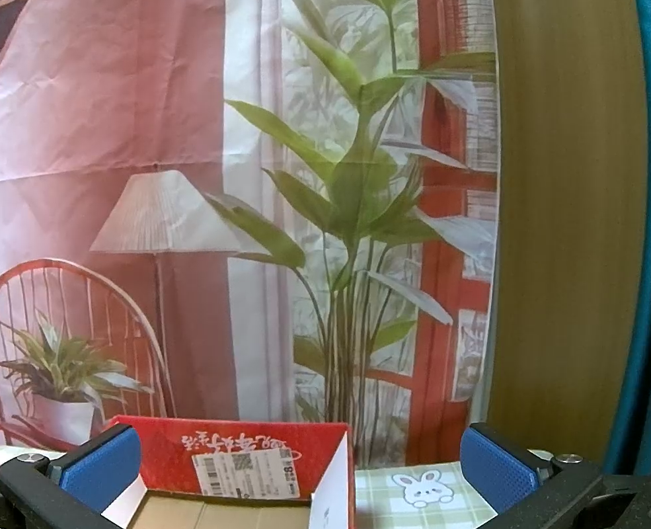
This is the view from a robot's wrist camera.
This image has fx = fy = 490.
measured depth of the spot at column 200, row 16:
68.0cm.
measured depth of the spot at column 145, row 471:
60.7cm.
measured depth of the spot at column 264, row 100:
69.5cm.
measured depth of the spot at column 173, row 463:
60.2cm.
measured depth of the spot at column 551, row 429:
74.7cm.
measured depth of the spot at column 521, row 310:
72.5cm.
